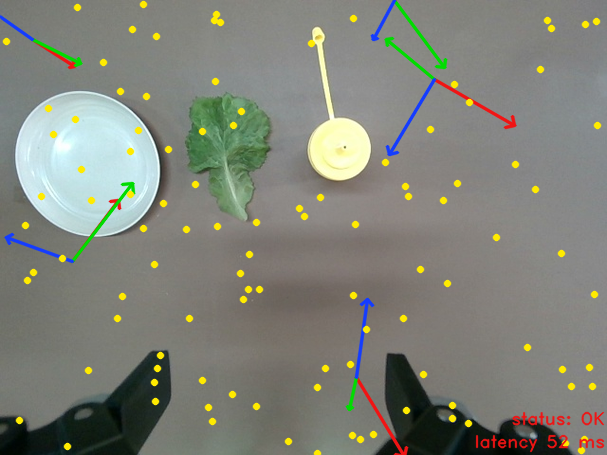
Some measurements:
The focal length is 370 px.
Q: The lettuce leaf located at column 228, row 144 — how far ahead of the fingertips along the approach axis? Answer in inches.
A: 14.2 inches
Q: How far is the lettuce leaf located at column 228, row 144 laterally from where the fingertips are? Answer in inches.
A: Left: 3.6 inches
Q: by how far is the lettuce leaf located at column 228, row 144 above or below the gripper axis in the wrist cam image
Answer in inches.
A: Up: 5.3 inches
